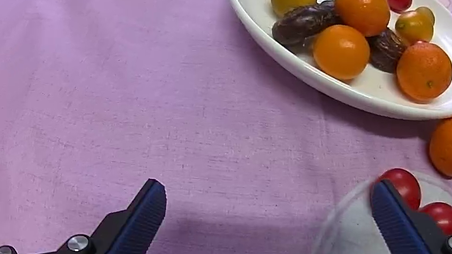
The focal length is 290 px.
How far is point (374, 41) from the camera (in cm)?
21.4
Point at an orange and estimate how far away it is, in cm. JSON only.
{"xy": [339, 51], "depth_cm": 18.6}
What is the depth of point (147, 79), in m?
0.186
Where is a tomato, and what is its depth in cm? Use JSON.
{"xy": [403, 180], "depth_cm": 15.0}
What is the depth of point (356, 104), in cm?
17.3
